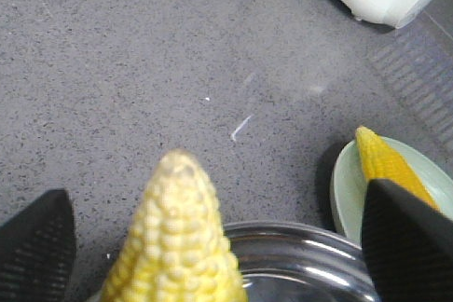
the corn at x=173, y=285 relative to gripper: Left by 0.4 inches; down by 0.2 inches; back by 0.8 inches
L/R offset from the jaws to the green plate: Right by 4.8 inches
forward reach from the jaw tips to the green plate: 10.2 inches
